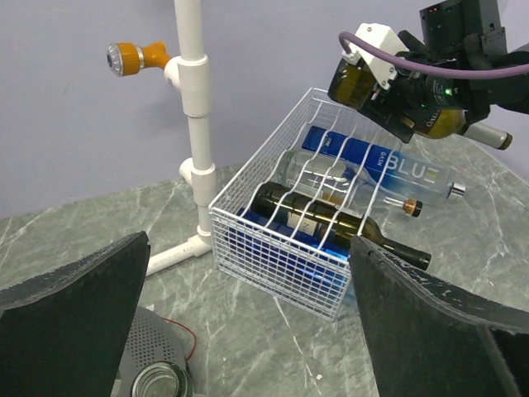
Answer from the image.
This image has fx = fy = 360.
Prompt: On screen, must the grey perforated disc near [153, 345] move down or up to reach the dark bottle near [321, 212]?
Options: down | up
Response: up

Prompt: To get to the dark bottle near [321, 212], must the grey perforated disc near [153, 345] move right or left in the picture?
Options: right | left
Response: right

